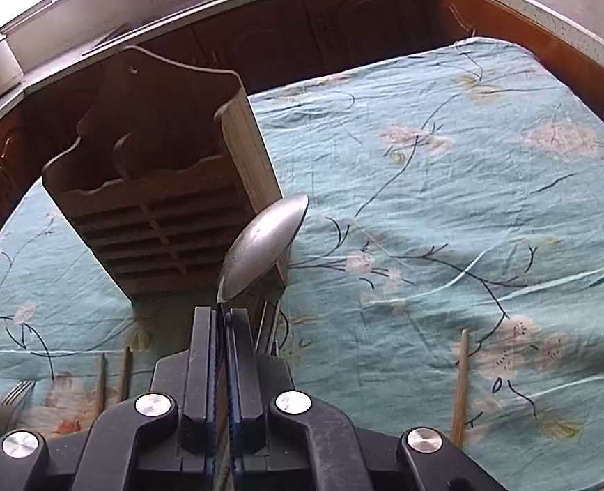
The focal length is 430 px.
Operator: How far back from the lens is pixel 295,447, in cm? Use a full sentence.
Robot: Seen from the camera, pixel 295,447 lies at a depth of 8 cm.
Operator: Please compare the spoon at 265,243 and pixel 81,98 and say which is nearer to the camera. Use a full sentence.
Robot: In this photo, of the spoon at 265,243 and pixel 81,98, the one closer to the camera is the spoon at 265,243.
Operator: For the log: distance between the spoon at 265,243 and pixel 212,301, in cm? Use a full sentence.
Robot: In the real scene, the spoon at 265,243 and pixel 212,301 are separated by 22 cm, point to point.
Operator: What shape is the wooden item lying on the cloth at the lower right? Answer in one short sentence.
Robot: It is a long, thin, straight stick.
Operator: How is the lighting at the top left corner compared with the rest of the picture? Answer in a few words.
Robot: Much brighter, nearly washed out
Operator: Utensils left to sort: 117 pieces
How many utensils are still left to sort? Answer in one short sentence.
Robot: There are 117 pieces left to sort.
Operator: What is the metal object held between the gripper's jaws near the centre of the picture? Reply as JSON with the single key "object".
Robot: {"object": "spoon"}
